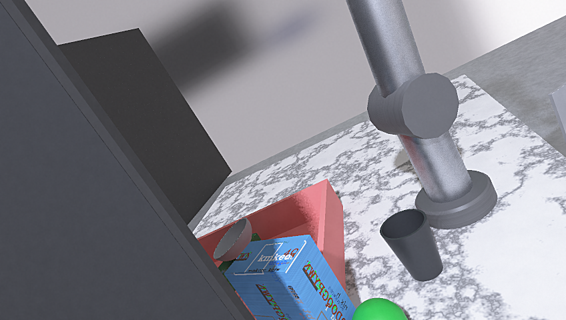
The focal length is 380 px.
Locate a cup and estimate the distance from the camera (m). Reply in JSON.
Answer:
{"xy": [414, 245], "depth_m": 0.488}

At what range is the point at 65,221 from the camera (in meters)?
0.312

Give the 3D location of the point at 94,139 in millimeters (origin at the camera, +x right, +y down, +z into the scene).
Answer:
(-128, -14, 256)

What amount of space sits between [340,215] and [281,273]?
38.5 cm

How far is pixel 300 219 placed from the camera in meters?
0.853

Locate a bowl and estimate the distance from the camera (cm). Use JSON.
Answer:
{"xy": [231, 239], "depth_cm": 82.4}

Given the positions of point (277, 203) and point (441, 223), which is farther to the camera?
point (277, 203)

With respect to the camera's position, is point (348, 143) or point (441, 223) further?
point (348, 143)

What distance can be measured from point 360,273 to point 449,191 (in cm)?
18.9

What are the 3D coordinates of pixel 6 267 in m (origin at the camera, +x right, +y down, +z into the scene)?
(-0.279, 0.108, 0.382)

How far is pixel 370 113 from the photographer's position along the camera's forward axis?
60.3 cm

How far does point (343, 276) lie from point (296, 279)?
21.4 centimetres

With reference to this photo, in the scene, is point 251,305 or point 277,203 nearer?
point 251,305

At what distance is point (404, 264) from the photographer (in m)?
0.519

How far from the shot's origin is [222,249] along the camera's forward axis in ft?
2.658

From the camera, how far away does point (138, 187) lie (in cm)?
26.5

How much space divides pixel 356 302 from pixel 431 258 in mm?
129

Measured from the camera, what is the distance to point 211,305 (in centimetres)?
29.9

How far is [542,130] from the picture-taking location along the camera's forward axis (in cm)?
244.0
